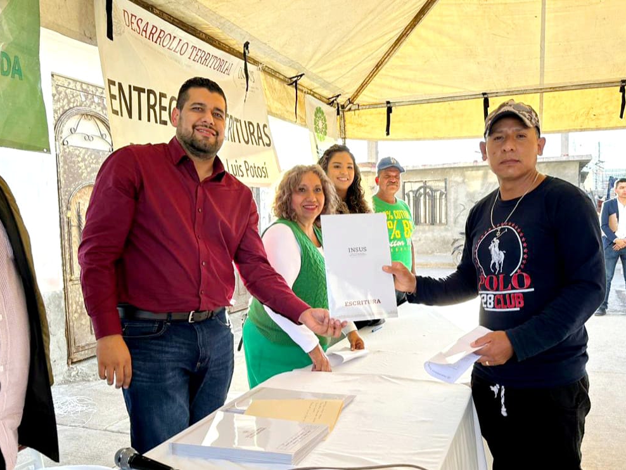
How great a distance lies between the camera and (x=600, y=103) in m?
3.96

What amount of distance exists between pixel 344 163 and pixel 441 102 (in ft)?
5.71

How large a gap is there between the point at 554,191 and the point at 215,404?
4.35 feet

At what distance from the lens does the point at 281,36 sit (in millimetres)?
2833

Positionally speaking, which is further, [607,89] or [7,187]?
[607,89]

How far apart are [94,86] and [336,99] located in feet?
8.00

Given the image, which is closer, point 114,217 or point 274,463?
point 274,463

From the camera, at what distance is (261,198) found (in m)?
8.39

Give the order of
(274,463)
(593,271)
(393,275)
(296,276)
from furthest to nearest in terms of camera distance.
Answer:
(296,276), (393,275), (593,271), (274,463)

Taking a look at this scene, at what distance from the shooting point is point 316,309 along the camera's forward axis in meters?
1.69

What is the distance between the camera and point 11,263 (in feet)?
3.61

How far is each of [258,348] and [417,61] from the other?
284 centimetres

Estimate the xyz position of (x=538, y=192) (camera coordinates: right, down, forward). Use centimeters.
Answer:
(69, -13, 140)

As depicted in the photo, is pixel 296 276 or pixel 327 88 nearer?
pixel 296 276

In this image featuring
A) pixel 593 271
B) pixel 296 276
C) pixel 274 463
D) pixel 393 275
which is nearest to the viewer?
pixel 274 463

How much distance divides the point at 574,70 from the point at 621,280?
7.65 metres

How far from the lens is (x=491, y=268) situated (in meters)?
1.43

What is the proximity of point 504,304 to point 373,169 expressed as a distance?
1239 cm

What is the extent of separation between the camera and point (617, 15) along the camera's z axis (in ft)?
10.1

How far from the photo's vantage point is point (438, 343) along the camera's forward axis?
213 cm

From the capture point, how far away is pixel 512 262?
1374 millimetres

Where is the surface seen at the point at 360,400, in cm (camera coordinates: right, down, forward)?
(14, 49, 137)

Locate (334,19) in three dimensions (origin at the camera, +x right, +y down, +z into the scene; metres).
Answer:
(0.13, -1.32, 2.83)
